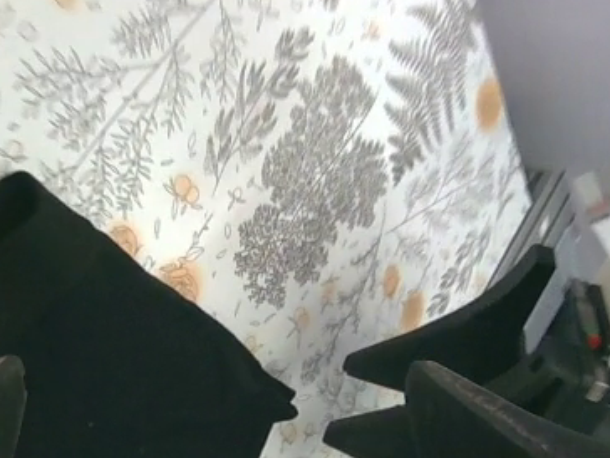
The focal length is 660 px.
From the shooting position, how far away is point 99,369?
10.86 inches

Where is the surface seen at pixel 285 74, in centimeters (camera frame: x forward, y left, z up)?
(36.1, 1.1, 8.1)

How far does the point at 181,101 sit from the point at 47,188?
3.15 inches

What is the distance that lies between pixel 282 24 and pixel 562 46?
286 millimetres

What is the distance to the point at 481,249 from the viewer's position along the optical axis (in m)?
0.556

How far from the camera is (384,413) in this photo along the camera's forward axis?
30.9 cm

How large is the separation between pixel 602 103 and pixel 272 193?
340 millimetres

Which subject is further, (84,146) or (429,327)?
(429,327)

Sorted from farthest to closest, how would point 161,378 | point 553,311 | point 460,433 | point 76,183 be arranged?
point 553,311, point 161,378, point 76,183, point 460,433

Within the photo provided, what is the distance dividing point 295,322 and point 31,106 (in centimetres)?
19.6

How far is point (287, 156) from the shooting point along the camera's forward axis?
0.367 meters

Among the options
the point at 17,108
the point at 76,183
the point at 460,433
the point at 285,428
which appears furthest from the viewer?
the point at 285,428

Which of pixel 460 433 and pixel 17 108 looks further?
pixel 17 108

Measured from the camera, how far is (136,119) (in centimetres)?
28.8

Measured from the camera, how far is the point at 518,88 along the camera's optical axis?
0.595m

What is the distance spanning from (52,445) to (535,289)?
235 mm

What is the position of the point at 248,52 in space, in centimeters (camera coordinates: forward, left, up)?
(33.8, 2.9, 8.8)

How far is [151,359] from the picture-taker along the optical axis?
0.976 ft

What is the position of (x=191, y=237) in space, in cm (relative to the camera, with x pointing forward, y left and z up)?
(31.7, 5.5, -0.4)

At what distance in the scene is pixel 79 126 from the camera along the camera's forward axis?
0.875ft

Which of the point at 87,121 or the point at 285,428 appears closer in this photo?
the point at 87,121

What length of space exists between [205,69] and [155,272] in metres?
0.099

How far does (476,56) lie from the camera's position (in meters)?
0.519
